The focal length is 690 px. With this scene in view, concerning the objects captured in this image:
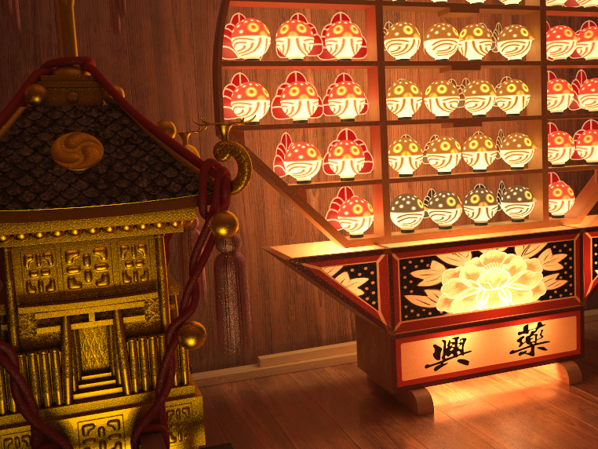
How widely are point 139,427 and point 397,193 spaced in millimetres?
2227

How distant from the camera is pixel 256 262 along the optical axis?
10.3ft

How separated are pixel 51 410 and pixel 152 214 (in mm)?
405

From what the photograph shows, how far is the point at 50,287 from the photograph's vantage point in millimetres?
1330

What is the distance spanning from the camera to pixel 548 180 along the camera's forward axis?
299 centimetres

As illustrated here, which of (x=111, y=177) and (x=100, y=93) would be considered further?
(x=100, y=93)

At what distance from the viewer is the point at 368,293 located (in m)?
2.50

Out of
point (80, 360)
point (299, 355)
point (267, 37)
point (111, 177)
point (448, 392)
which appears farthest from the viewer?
point (299, 355)

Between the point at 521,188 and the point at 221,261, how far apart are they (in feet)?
6.17

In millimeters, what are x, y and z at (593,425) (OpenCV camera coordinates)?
(1016, 695, 2336)

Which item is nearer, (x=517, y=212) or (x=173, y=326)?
(x=173, y=326)

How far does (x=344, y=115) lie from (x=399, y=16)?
36.7 inches

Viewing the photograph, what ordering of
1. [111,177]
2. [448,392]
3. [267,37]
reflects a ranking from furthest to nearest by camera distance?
1. [448,392]
2. [267,37]
3. [111,177]

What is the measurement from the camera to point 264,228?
124 inches

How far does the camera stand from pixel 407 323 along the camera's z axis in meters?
2.56

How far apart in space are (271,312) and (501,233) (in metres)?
1.10

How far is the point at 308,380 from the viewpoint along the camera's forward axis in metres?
3.00

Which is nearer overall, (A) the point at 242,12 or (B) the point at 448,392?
(B) the point at 448,392

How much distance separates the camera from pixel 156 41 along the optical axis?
2931 mm

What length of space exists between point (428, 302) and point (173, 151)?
1.50m

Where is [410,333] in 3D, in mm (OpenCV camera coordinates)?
(414, 405, 2566)

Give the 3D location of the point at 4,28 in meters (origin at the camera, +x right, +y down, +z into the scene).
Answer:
(-1.14, -0.76, 2.76)

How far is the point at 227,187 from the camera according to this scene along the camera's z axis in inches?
49.9
